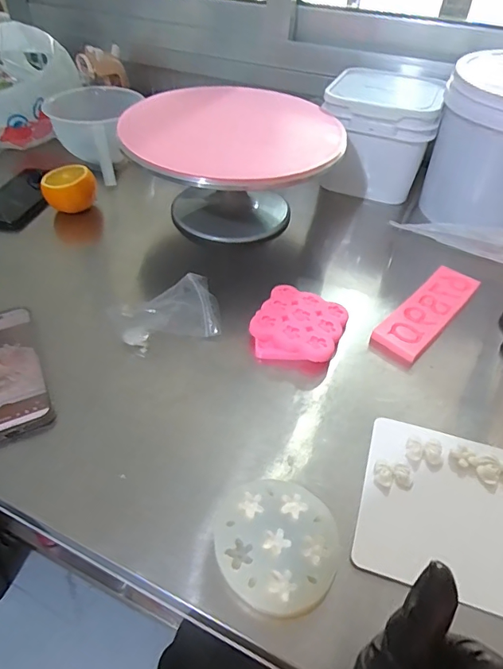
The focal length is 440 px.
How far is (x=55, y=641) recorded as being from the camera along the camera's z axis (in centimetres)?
97.9

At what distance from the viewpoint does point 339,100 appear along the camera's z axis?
0.639 meters

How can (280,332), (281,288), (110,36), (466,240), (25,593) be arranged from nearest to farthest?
(280,332), (281,288), (466,240), (25,593), (110,36)

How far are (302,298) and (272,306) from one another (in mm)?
40

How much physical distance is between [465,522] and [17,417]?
397mm

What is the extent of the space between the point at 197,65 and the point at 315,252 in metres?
0.549

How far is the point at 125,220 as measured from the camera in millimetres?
746

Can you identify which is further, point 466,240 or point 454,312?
point 466,240

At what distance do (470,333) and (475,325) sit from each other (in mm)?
16

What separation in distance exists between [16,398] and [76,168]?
1.245 ft

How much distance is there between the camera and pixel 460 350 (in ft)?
2.596

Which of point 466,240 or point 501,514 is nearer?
point 501,514

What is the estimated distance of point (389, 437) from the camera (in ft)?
1.336

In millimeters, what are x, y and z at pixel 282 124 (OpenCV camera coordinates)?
(45, -311, 658)

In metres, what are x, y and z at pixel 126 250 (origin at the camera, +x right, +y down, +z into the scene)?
(-0.223, -0.149, 0.792)

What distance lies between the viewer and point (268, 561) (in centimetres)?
32.7

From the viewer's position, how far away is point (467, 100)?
1.898 ft

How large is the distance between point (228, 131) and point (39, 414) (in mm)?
458

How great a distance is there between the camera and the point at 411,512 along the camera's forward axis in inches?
14.34

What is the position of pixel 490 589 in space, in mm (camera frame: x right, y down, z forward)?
(175, 188, 326)

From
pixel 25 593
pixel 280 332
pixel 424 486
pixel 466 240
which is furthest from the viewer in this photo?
pixel 25 593

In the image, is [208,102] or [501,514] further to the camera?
[208,102]

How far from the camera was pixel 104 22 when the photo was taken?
1.093 m
